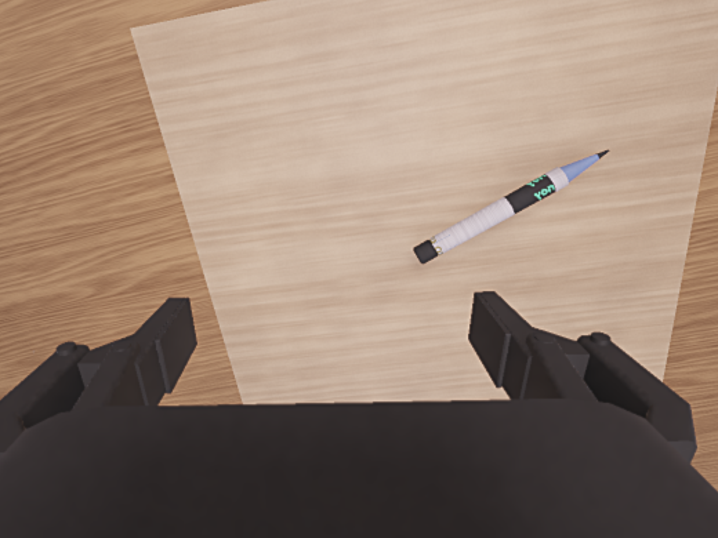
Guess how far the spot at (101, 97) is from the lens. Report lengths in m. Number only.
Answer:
0.208
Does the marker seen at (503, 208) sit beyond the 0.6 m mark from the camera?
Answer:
no
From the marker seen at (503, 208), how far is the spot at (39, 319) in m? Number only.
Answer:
0.317
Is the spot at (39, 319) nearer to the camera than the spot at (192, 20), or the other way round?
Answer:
spot at (192, 20)
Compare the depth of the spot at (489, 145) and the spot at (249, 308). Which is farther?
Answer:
spot at (249, 308)
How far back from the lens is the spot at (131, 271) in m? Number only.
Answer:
0.250
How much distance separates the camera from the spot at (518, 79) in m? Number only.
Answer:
0.214
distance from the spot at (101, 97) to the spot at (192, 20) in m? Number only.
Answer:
0.068
